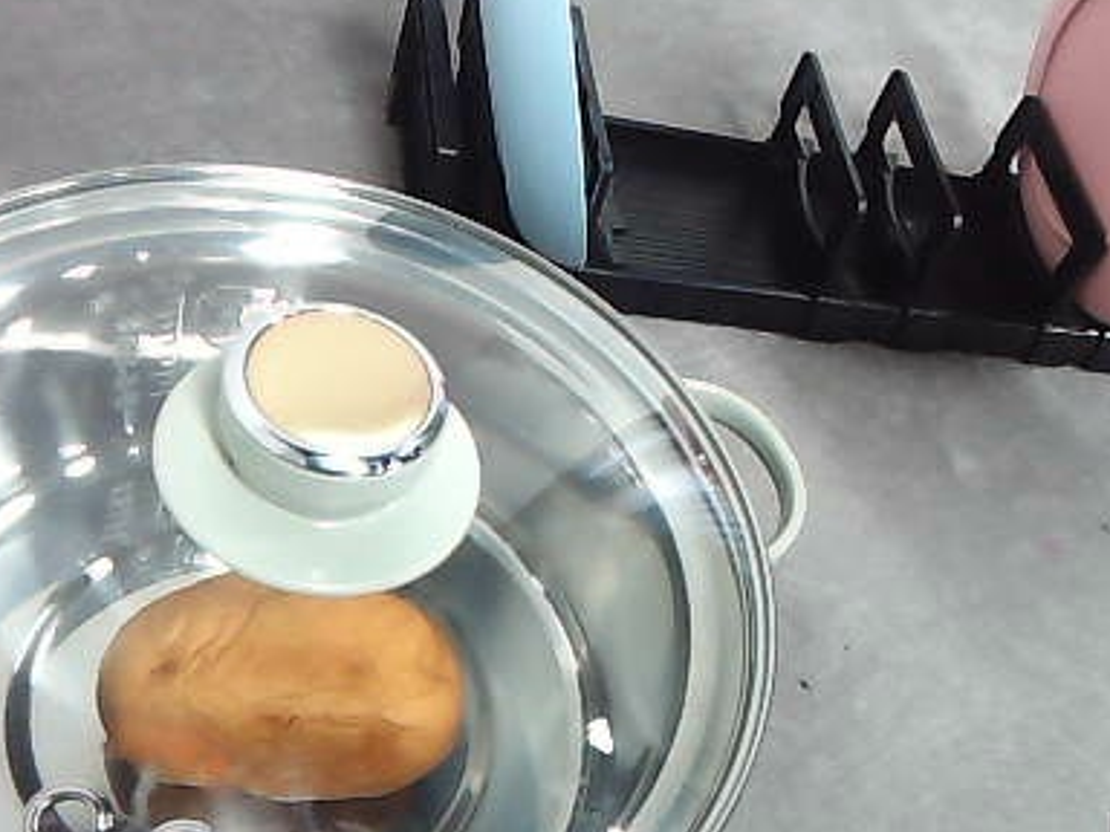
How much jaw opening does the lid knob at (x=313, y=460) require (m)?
About 0.061 m
